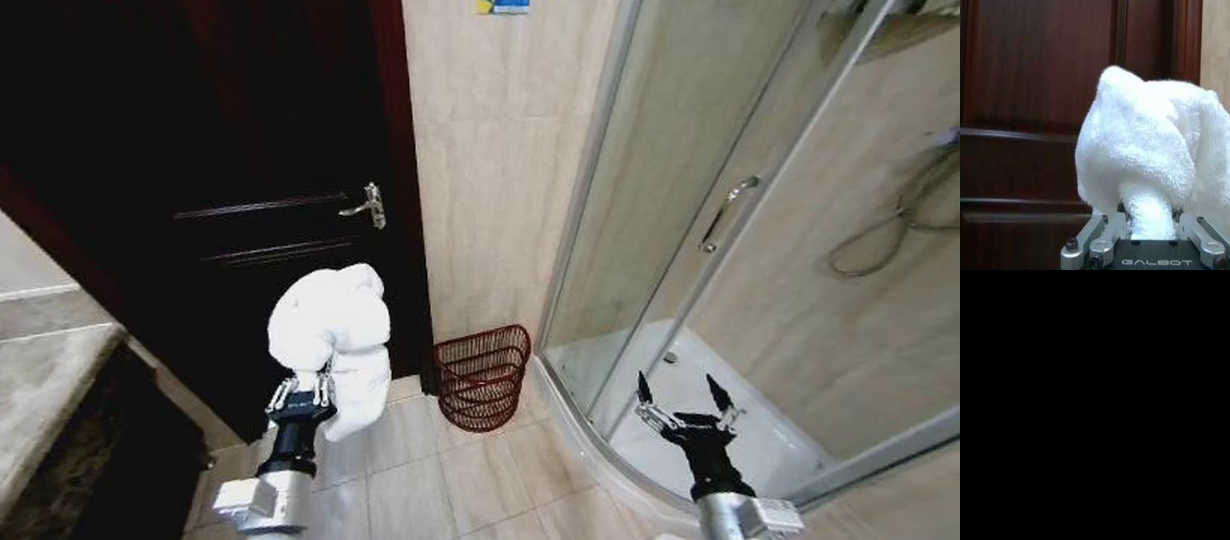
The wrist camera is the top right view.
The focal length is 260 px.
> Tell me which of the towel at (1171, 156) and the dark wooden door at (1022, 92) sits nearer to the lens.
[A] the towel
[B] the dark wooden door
A
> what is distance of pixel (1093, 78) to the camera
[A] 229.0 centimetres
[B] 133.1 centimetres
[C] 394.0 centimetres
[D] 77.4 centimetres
D
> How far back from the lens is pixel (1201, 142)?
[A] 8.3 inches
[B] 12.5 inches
A
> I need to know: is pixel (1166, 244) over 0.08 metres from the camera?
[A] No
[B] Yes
B
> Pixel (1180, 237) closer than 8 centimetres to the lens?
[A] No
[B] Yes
A
